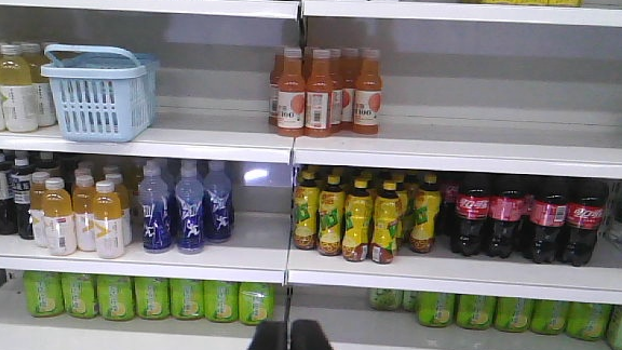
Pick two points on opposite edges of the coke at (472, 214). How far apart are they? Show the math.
Actual size ≈ 7.2 cm
Edges: (456, 212), (485, 216)
Apparent size = √((485 - 456)² + (216 - 212)²) = 29 px
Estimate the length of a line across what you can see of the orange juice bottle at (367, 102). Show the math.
Actual size ≈ 19.6 cm
Edges: (365, 133), (371, 49)
Apparent size = √((371 - 365)² + (133 - 49)²) = 84 px
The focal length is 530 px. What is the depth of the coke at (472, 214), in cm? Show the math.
Depth = focal length · actual size / apparent size = 530 · 7.2 / 29 = 131.6 cm
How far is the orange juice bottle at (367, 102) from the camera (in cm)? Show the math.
Depth = focal length · actual size / apparent size = 530 · 19.6 / 84 = 123.7 cm
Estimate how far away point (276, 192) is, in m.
1.576
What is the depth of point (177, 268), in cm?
128.1
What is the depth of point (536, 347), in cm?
144.5
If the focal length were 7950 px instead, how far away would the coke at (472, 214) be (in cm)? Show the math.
Depth = focal length · actual size / apparent size = 7950 · 7.2 / 29 = 1973.8 cm
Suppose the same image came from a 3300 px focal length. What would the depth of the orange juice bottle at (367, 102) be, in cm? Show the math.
Depth = focal length · actual size / apparent size = 3300 · 19.6 / 84 = 770.0 cm
